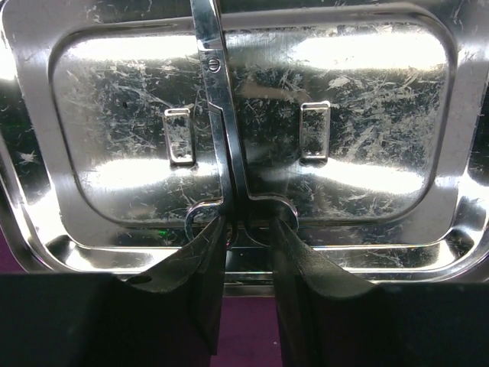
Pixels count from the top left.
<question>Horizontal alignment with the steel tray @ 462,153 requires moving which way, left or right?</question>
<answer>Right</answer>
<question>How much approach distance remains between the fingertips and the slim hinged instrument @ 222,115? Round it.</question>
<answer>About 3 cm</answer>
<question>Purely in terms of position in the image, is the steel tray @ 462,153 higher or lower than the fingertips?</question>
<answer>Higher</answer>
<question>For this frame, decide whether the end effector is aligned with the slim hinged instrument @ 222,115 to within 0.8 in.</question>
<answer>Nope</answer>
